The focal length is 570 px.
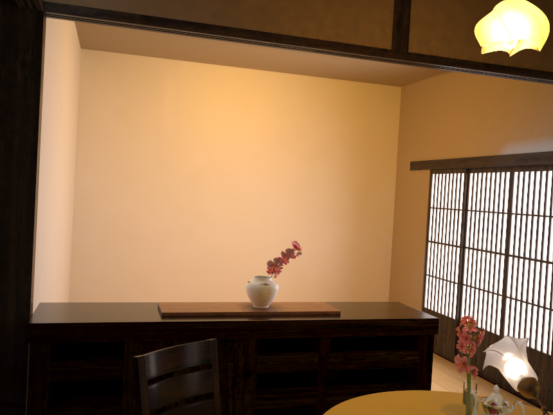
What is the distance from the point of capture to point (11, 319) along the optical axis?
274cm

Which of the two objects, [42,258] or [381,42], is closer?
[381,42]

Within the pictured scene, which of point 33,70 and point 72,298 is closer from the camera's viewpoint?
point 33,70

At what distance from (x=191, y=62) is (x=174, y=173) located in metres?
1.26

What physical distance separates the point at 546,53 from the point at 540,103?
54.2 inches

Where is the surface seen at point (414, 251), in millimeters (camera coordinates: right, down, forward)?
(1622, 522, 6681)

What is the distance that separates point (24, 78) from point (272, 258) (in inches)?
173

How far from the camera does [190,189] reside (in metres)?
6.48

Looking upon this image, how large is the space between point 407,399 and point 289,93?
15.3 ft

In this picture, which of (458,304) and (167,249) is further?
(167,249)

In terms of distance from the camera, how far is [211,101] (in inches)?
256

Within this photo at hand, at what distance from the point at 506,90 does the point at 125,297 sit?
14.6 ft

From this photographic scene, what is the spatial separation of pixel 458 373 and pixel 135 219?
3717 millimetres

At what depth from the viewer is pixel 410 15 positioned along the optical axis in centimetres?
327

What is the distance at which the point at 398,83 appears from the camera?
6.95m

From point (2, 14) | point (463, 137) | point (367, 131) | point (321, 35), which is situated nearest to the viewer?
point (2, 14)

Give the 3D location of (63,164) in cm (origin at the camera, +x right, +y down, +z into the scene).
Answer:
(-172, -35, 463)

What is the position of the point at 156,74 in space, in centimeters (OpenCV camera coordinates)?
(-133, -147, 633)

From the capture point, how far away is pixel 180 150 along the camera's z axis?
21.1 ft

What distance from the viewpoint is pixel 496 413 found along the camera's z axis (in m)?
2.15

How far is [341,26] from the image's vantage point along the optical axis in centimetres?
315

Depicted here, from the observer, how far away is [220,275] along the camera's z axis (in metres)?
6.62

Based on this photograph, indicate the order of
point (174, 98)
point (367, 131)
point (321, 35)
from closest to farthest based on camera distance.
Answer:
1. point (321, 35)
2. point (174, 98)
3. point (367, 131)
